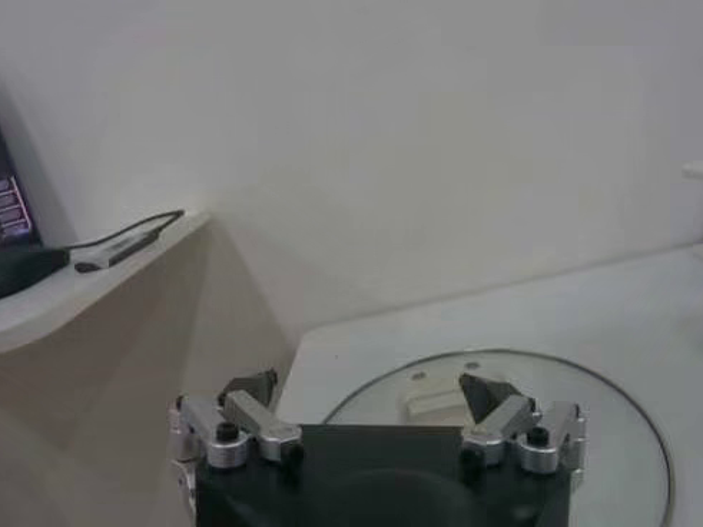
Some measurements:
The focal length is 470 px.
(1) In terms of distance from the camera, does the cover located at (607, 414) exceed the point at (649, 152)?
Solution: no
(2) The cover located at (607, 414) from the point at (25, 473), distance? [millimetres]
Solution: 912 millimetres
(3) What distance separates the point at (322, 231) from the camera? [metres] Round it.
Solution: 0.63 metres
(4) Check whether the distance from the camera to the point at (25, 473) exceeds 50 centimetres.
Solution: yes
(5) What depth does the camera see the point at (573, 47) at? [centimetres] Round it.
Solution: 53 centimetres
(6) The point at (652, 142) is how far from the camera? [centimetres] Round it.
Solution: 55 centimetres
